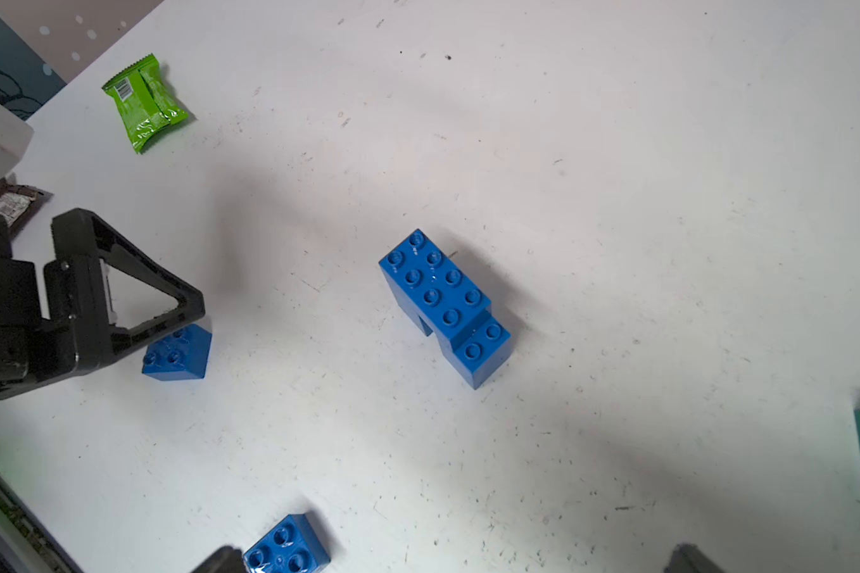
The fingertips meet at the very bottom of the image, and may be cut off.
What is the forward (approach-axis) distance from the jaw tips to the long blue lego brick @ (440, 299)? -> 16 centimeters
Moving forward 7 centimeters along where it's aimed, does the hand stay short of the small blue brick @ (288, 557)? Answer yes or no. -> yes
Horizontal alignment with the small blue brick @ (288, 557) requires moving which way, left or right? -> left
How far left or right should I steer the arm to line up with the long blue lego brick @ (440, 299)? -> left by 1 centimeter
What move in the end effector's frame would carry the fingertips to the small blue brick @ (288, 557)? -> left by 9 centimeters, down by 12 centimeters and forward by 9 centimeters
